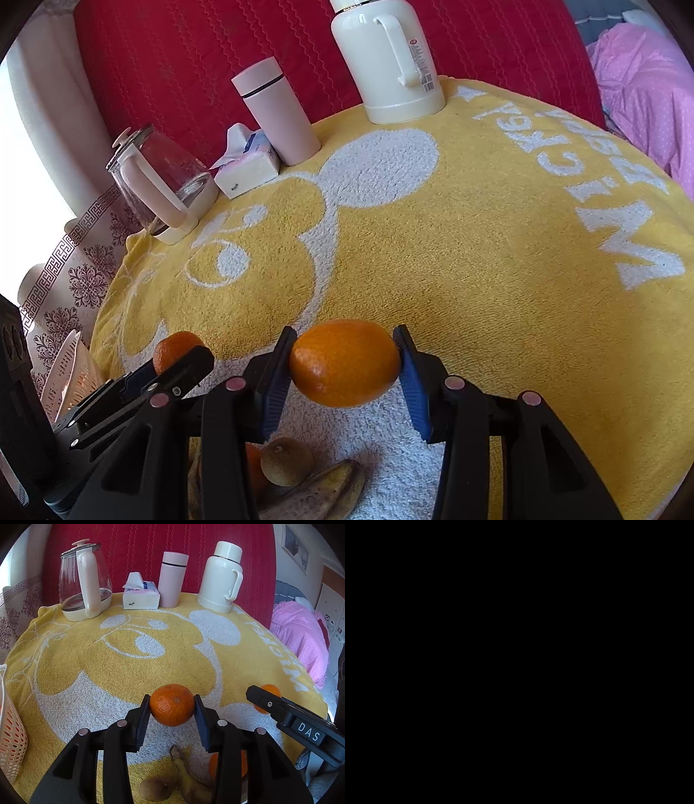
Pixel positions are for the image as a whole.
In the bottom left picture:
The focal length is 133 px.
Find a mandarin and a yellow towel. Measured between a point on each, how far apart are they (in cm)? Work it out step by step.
Mandarin: at (172, 705), depth ≈ 10.1 cm
Yellow towel: at (151, 675), depth ≈ 17.8 cm
Gap in the image plane ≈ 3.3 cm
Depth gap = 17.8 - 10.1 = 7.7 cm
Distance = sqrt(gap in the image plane^2 + depth gap^2) = sqrt(3.3^2 + 7.7^2) = 8.4 cm
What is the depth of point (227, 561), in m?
0.273
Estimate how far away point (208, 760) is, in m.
0.108
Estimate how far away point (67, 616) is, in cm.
24.1
